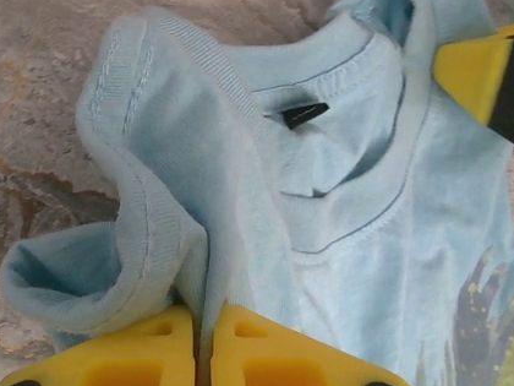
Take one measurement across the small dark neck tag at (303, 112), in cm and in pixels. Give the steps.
Real span: about 1.6 cm
Edge pixels: (284, 122), (323, 103)
Apparent span = sqrt((323 - 284)^2 + (122 - 103)^2) = 43 px
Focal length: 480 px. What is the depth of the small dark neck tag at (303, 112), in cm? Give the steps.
Distance = focal length * real span / apparent span = 480 * 1.6 / 43 = 17.9 cm
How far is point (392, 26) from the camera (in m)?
0.209
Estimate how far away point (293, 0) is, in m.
0.214
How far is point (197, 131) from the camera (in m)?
0.127
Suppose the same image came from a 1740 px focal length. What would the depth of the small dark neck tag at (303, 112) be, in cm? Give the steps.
Distance = focal length * real span / apparent span = 1740 * 1.6 / 43 = 64.7 cm
